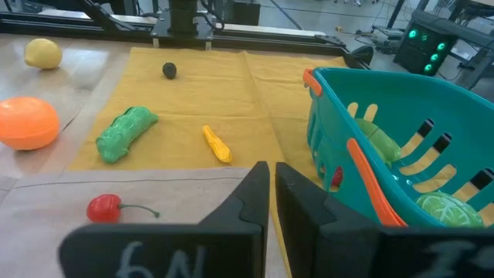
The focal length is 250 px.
After the green fruit at [448, 208] and the small red toy berry at [105, 205] trade places, the small red toy berry at [105, 205] ends up on which side of where it started in the image, left or right?
[A] right
[B] left
Answer: [A] right
If the small red toy berry at [105, 205] had been mistakenly moved to exactly where the green fruit at [448, 208] is, which way would it need to go back in the image, left or right?
[A] left
[B] right
Answer: [A] left
